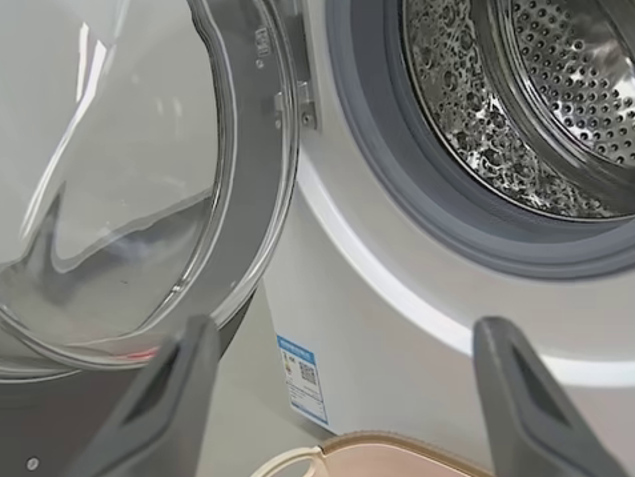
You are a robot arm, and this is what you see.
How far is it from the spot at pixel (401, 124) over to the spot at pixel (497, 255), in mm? 158 millimeters
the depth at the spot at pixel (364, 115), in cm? 57 centimeters
